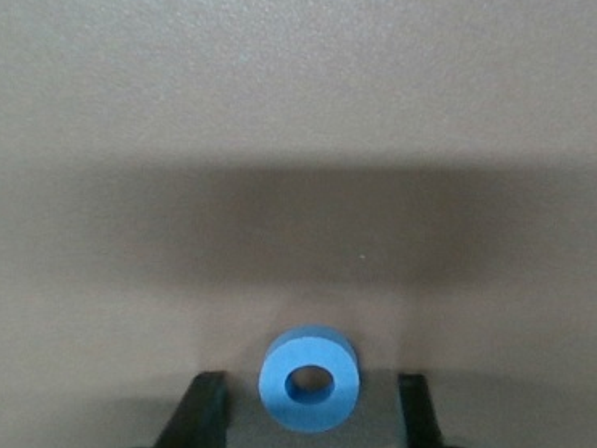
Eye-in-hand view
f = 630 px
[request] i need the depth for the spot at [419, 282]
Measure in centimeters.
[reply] 15.4 cm
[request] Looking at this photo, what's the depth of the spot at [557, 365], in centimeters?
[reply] 15.8 cm
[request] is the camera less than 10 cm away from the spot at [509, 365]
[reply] no
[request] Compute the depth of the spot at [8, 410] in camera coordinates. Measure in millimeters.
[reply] 164 mm
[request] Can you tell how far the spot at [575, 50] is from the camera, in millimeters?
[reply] 140 mm
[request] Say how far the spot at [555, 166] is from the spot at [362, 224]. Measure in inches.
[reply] 1.9 in
